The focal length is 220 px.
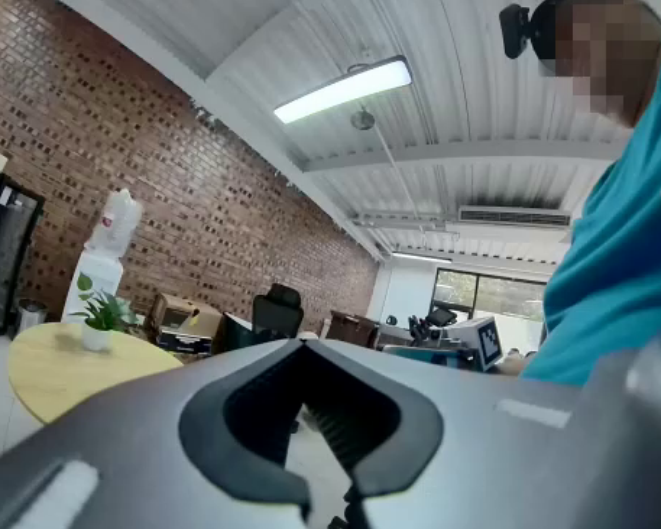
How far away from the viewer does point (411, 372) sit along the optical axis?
75mm

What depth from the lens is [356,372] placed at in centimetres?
7.7

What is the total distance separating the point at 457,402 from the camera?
56mm

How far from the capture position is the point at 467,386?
0.06m

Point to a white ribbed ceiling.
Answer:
(269, 2)

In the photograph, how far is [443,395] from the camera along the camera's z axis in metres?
0.06

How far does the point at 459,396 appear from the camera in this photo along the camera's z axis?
0.06m

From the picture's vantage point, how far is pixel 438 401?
5.8 cm

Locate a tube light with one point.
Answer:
(343, 90)

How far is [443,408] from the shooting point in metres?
0.06
